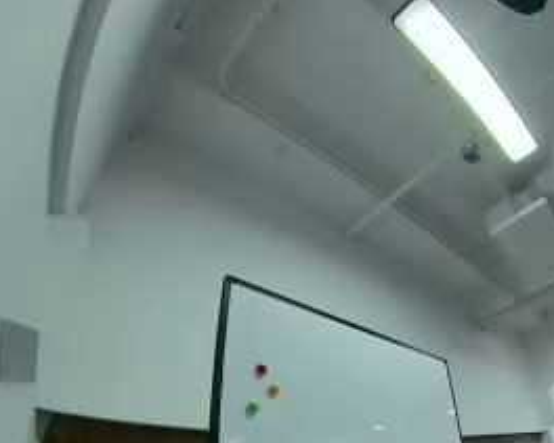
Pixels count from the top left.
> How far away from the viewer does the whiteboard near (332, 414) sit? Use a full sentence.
By my estimate, the whiteboard near (332, 414) is 2.5 feet from the camera.
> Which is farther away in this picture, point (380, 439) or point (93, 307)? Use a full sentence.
Between point (380, 439) and point (93, 307), the object deeper in the scene is point (93, 307).
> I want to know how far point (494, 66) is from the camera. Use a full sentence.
The distance between the camera and point (494, 66) comes out to 5.6 feet.
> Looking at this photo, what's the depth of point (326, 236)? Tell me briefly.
From the lens, point (326, 236) is about 8.1 feet away.
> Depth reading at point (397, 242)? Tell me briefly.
In camera coordinates, point (397, 242) has a depth of 9.0 feet.
